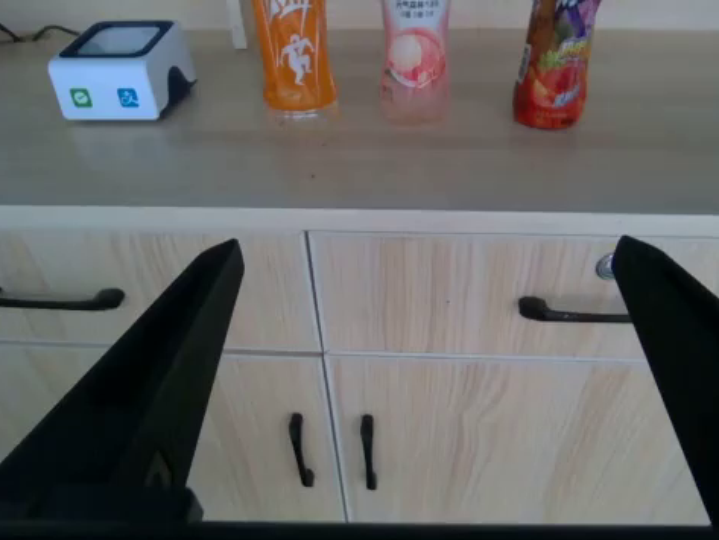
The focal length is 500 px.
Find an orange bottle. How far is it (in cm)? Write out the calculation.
Pixel: (297, 46)
Endpoints: (264, 59), (327, 52)
Size in pixels = √((327 − 264)² + (59 − 52)²) = 63 px
Real size ≈ 5.5 cm
Depth = focal length × real size ÷ size in pixels = 500 × 5.5 ÷ 63 = 43.7 cm
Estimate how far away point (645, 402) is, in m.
0.49
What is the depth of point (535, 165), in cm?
39.7
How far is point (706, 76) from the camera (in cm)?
54.5
